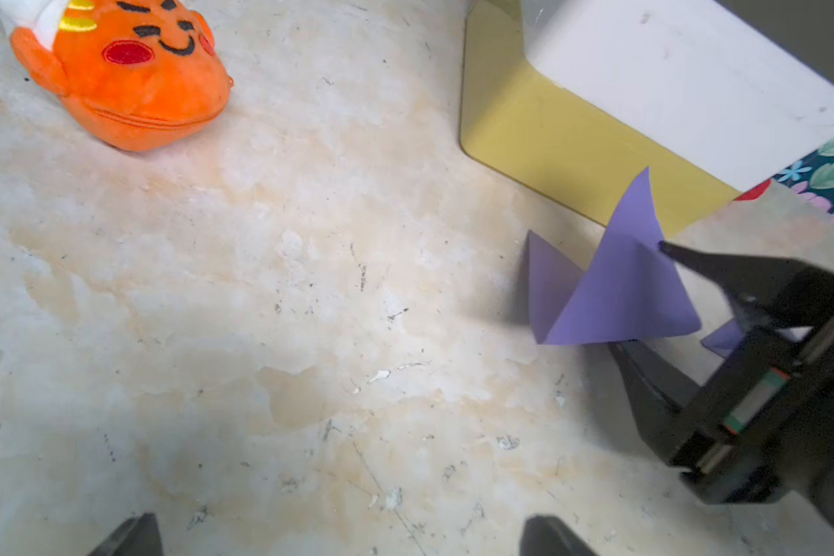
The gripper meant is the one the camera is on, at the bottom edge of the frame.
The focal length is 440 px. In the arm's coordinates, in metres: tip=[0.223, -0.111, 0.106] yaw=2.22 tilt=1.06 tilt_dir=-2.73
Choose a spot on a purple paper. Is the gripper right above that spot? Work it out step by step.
Purple paper: pixel (617, 301)
Where the gripper would land: (254, 553)
Offset right in the image ≈ 0.185 m
Offset up in the image ≈ 0.118 m
Image right, in the arm's axes = (cos(yaw), sin(yaw)) = (cos(2.22), sin(2.22)) = (-0.605, 0.797)
Image up, in the arm's axes = (-sin(yaw), cos(yaw)) = (-0.797, -0.605)
Move = offset right × image right + offset up × image up = 0.185 × (-0.605, 0.797) + 0.118 × (-0.797, -0.605) = (-0.206, 0.076) m
New position = tip + move = (0.223, -0.111) + (-0.206, 0.076) = (0.017, -0.035) m
Distance to move = √((-0.206)² + 0.076²) = 0.220 m
Lined up (within 0.02 m)? 0.220 ≥ 0.02, so no
